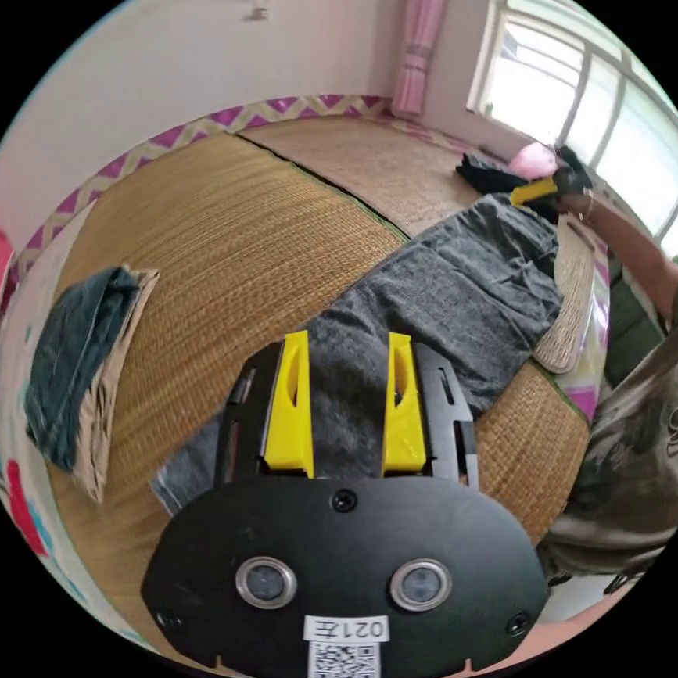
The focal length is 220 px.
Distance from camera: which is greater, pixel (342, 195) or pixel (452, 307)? pixel (342, 195)
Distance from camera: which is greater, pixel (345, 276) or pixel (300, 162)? pixel (300, 162)
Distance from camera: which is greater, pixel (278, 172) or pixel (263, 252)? pixel (278, 172)
